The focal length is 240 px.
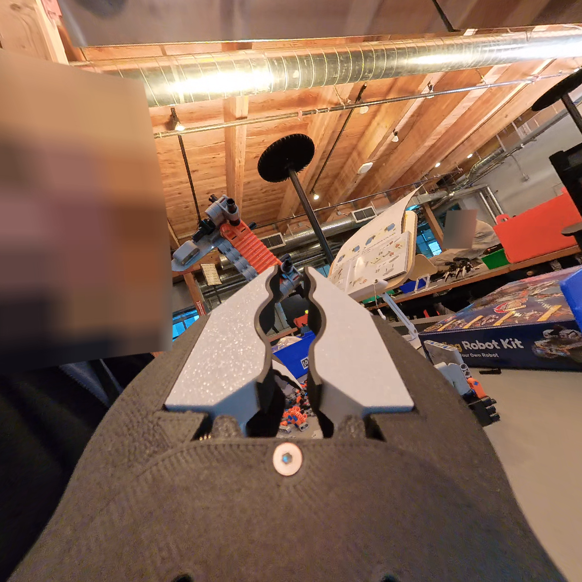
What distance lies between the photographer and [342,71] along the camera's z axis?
2029mm

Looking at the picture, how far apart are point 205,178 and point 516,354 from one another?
13.787 feet

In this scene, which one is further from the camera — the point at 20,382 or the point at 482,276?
the point at 482,276

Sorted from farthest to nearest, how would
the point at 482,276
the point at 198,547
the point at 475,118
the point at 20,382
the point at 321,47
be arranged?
the point at 475,118, the point at 321,47, the point at 482,276, the point at 20,382, the point at 198,547

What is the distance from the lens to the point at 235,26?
1625mm

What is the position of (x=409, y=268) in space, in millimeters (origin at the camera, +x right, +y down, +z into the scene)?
(256, -49, 530)

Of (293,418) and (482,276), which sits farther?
(482,276)

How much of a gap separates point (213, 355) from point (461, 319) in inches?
17.60

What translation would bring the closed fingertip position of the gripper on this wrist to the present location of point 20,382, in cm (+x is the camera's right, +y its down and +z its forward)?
(-28.9, 11.2, 10.8)

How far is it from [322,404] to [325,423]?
31.0 cm

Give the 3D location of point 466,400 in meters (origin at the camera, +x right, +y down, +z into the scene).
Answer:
(0.177, 0.111, 0.247)

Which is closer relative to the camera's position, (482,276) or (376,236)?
(376,236)

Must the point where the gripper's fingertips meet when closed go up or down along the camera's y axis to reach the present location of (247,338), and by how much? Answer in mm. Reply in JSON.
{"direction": "down", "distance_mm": 31}

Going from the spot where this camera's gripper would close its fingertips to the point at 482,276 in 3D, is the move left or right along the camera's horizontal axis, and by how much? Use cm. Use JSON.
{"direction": "right", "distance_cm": 131.0}

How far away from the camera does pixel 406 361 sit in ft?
0.249

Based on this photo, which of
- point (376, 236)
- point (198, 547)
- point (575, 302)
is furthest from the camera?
point (376, 236)

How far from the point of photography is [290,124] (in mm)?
3375

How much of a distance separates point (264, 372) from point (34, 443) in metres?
0.321

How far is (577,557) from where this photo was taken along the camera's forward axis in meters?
0.125

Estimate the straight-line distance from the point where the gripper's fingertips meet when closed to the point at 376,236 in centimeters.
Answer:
61.6

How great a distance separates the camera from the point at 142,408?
2.45 inches

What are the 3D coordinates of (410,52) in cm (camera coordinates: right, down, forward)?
(107.8, -214.9, 220.1)

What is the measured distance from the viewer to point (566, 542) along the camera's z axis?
0.132 meters

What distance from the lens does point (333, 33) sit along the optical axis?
1.858 metres

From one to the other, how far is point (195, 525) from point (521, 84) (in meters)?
6.699

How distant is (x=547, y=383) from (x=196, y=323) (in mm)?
365

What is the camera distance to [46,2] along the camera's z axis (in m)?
1.326
